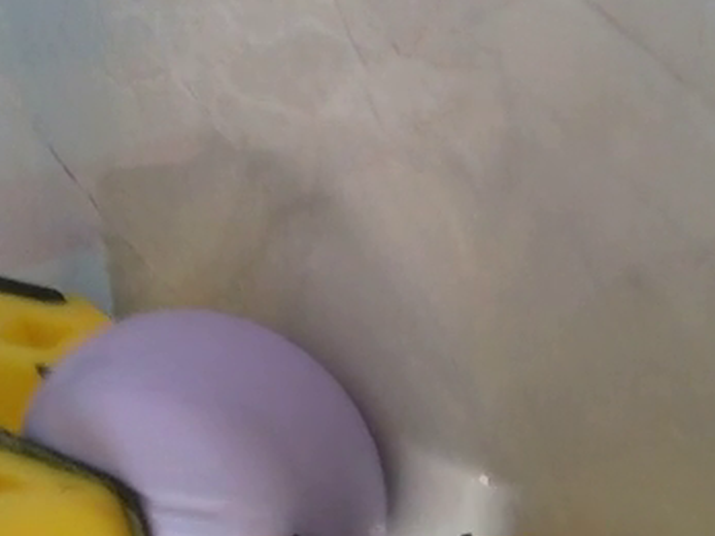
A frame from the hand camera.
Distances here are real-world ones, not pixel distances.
distance from the point at [549, 273] to the point at [567, 233]: 0.2 inches
depth to the point at [143, 260]: 5.3 inches
sensor-to-point at [549, 273] distance: 3.1 inches
the point at [668, 516] depth: 3.0 inches
depth to the point at [567, 233]: 3.0 inches
the point at [577, 79] camera depth: 2.8 inches
estimated depth of the point at [536, 419]: 3.3 inches
